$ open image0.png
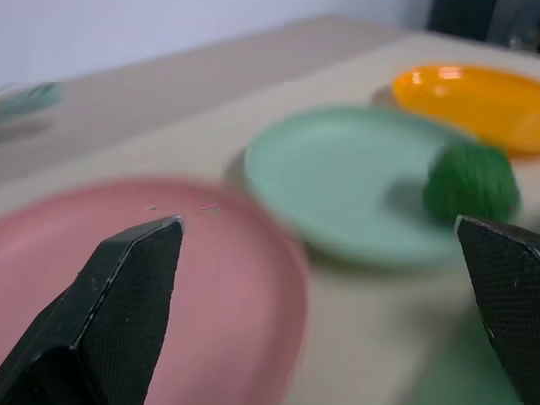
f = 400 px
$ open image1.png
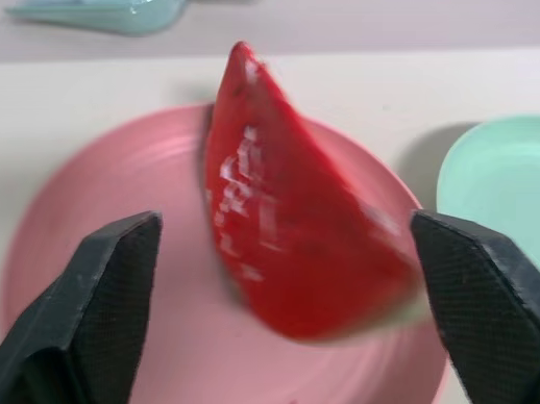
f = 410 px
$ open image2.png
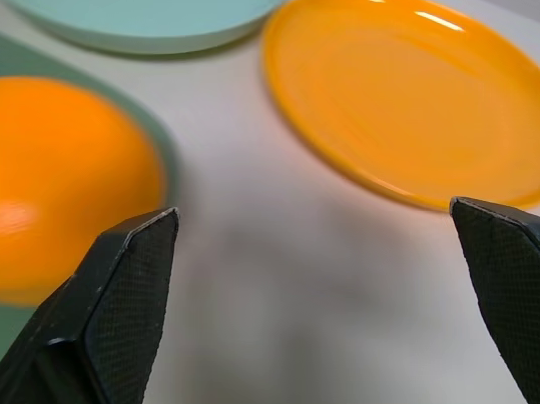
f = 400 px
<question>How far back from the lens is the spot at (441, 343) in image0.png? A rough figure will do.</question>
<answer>About 19 cm.</answer>
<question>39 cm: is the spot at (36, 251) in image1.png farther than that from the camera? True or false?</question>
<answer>False.</answer>
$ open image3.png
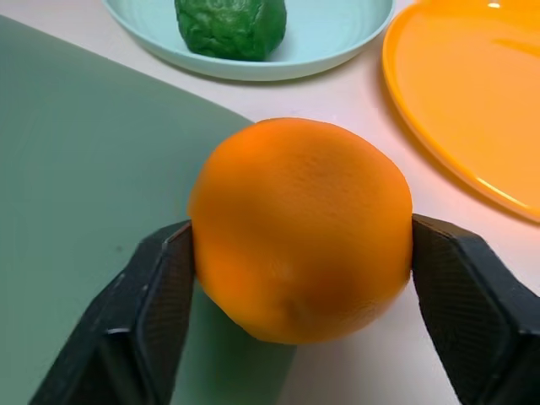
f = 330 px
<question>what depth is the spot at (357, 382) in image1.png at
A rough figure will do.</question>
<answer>About 18 cm.</answer>
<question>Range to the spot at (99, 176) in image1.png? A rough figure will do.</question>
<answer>About 22 cm.</answer>
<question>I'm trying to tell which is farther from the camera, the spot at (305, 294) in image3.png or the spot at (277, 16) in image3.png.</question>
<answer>The spot at (277, 16) in image3.png.</answer>
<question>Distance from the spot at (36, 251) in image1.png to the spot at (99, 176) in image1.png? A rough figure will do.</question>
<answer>About 5 cm.</answer>
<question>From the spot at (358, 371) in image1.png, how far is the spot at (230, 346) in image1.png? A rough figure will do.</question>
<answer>About 6 cm.</answer>
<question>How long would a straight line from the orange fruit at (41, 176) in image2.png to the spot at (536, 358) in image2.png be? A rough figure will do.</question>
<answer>About 12 cm.</answer>
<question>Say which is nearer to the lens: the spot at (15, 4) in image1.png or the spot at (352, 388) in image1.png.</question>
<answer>The spot at (352, 388) in image1.png.</answer>
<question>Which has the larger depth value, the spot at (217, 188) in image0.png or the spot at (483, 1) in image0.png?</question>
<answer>The spot at (483, 1) in image0.png.</answer>
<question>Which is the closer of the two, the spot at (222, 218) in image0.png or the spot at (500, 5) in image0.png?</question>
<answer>The spot at (222, 218) in image0.png.</answer>
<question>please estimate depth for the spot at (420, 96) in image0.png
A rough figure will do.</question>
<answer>About 44 cm.</answer>
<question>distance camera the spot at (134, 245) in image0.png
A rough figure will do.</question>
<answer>About 8 cm.</answer>
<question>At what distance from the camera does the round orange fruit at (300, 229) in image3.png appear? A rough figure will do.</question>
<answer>About 8 cm.</answer>
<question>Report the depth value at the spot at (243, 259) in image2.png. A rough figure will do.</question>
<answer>About 16 cm.</answer>
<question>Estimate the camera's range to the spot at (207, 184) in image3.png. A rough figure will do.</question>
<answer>About 9 cm.</answer>
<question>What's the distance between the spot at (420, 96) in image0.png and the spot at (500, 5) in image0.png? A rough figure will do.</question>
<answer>About 68 cm.</answer>
